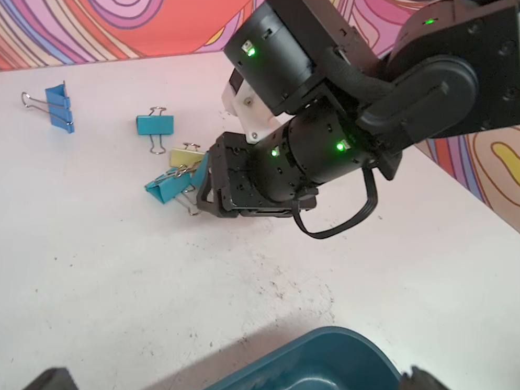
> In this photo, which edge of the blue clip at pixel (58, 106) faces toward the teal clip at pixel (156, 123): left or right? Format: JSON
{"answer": "right"}
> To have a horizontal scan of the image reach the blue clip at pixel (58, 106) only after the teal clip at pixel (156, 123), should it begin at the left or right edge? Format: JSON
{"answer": "right"}
